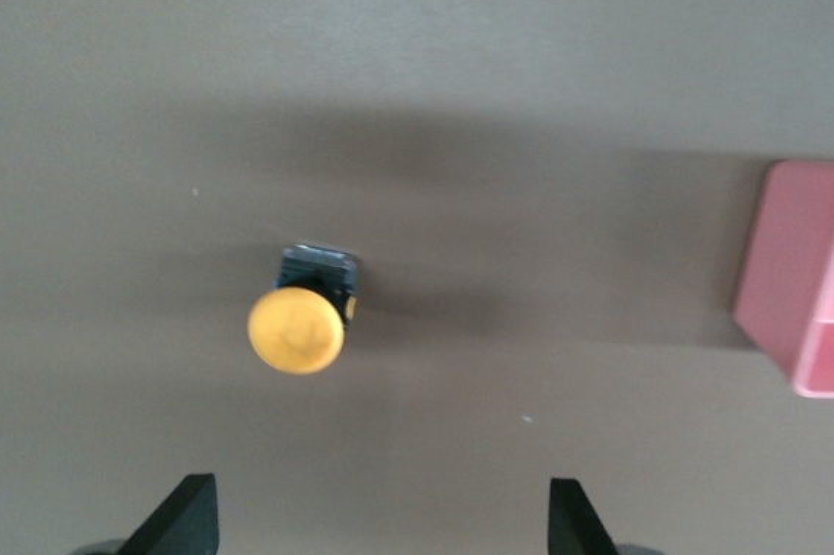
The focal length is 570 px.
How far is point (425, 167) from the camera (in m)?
0.291
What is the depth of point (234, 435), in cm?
34.2
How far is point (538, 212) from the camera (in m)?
0.302
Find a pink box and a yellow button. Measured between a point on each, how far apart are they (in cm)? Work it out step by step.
Pink box: pixel (812, 298), depth ≈ 24.9 cm
Yellow button: pixel (294, 324), depth ≈ 23.5 cm
Gap across the image ≈ 22.7 cm
Depth gap = 24.9 - 23.5 = 1.4 cm
Straight-line distance = √(gap across the image² + depth gap²) = √(22.7² + 1.4²) = 22.7 cm
